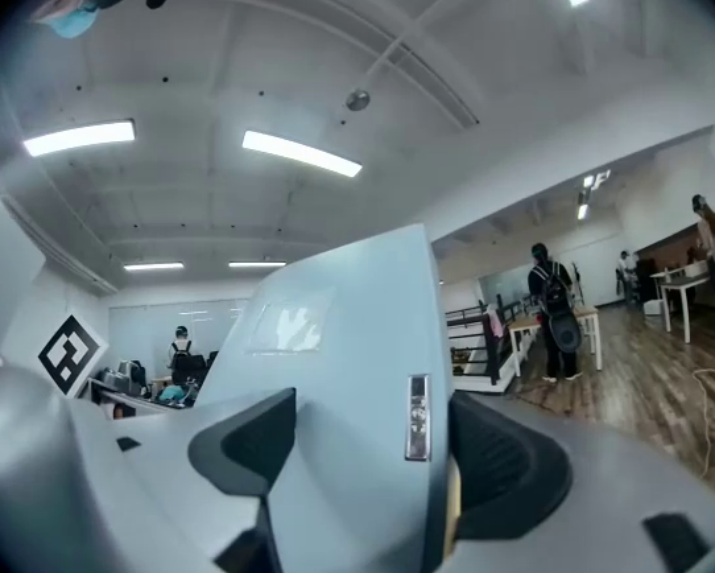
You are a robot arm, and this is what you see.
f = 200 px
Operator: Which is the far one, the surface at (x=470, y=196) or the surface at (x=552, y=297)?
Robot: the surface at (x=470, y=196)
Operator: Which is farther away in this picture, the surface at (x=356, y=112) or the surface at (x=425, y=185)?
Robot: the surface at (x=425, y=185)
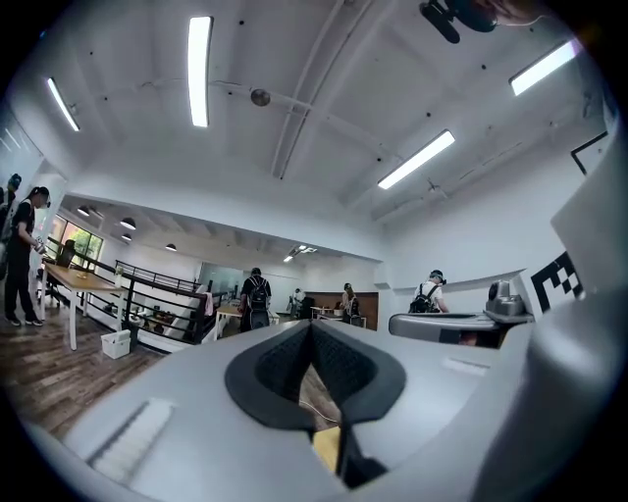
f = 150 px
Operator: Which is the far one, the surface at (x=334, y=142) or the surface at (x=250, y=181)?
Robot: the surface at (x=250, y=181)
